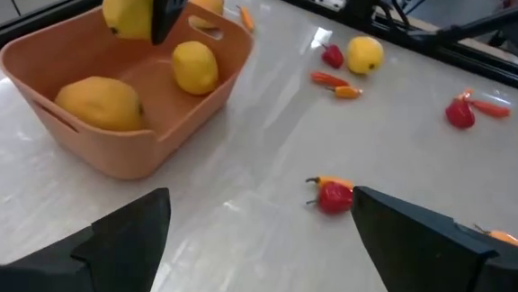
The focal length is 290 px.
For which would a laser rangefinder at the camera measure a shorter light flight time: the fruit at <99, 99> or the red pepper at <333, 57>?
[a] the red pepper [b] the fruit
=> b
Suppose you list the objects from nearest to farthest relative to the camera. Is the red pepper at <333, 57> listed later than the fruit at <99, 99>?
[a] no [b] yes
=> b
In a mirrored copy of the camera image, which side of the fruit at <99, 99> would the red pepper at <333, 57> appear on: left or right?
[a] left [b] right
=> a
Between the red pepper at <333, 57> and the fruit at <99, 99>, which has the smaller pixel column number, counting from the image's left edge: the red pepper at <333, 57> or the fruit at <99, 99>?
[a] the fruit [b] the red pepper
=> a
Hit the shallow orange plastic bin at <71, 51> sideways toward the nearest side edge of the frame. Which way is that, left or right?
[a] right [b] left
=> b
